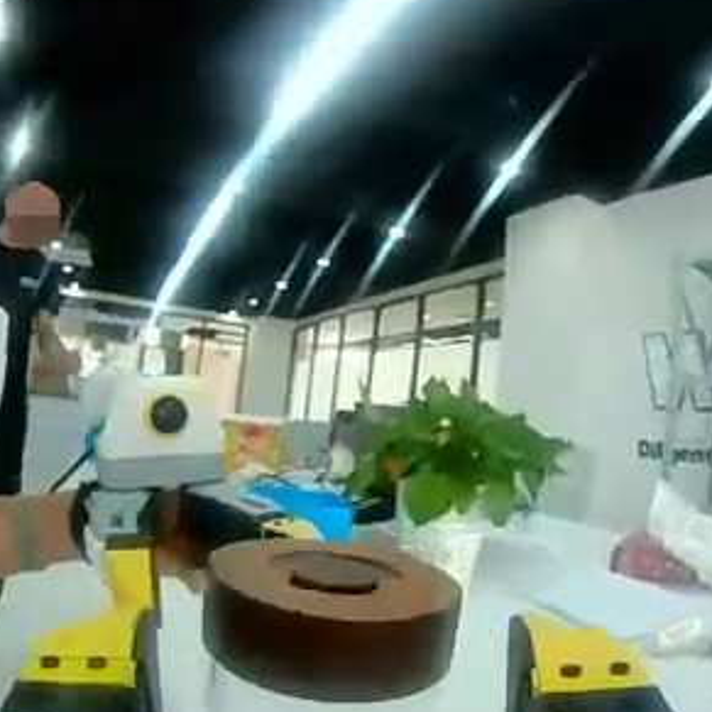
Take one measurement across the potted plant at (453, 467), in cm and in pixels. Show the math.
Real span ≈ 25.7 cm
Opposite edges: (394, 418), (510, 515)
Span in pixels = √((510 − 394)² + (515 − 418)²) = 151 px
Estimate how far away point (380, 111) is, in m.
3.079
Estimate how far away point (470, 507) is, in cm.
78.0
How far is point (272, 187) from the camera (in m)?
4.240
